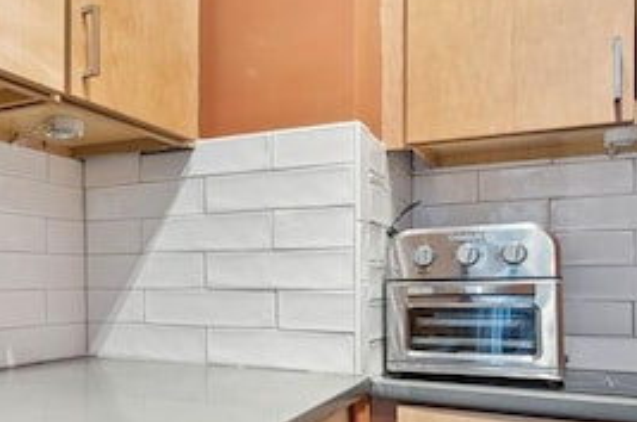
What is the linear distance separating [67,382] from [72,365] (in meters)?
0.25

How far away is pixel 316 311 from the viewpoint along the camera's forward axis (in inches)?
55.2

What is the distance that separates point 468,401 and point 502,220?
613mm

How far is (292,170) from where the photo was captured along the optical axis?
4.77 ft

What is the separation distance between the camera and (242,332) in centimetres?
146

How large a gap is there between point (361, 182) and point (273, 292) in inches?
11.2

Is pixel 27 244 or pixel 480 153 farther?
pixel 480 153

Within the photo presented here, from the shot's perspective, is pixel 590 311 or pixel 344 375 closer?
pixel 344 375

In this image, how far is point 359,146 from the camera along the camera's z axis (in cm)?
143

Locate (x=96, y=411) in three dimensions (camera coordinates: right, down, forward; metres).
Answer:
(-0.31, 0.28, 0.92)

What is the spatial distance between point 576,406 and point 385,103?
729 millimetres

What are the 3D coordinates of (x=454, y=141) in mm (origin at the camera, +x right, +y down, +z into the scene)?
(273, -143, 1580)

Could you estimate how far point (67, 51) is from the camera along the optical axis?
3.44 ft

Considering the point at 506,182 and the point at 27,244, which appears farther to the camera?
the point at 506,182

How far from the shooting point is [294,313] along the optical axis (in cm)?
142

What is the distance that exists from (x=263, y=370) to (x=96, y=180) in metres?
0.60

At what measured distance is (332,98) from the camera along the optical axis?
4.79 feet

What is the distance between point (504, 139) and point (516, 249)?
29 centimetres

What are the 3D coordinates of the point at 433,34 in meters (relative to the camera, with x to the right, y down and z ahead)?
(0.23, -0.37, 1.59)

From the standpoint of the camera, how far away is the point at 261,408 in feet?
3.30

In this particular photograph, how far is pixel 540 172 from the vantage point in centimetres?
178
